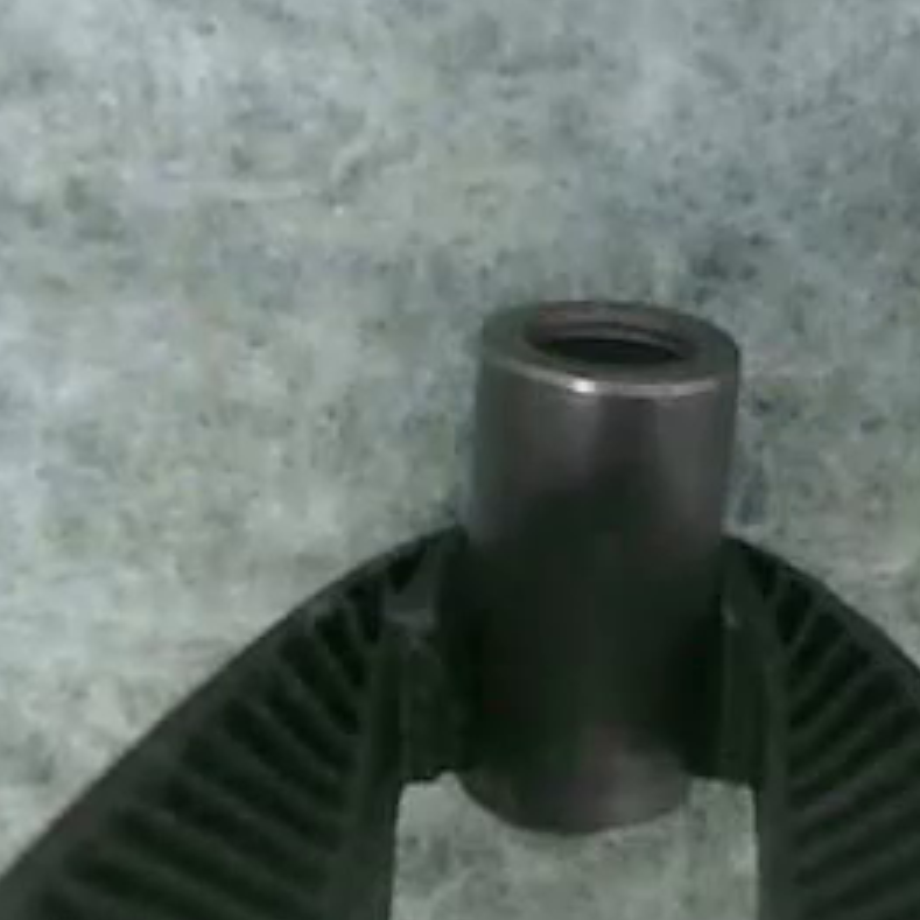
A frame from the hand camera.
the dark sleeve length estimate (meters)	0.042
the dark sleeve - width (meters)	0.020
lens-to-dark sleeve distance (meters)	0.114
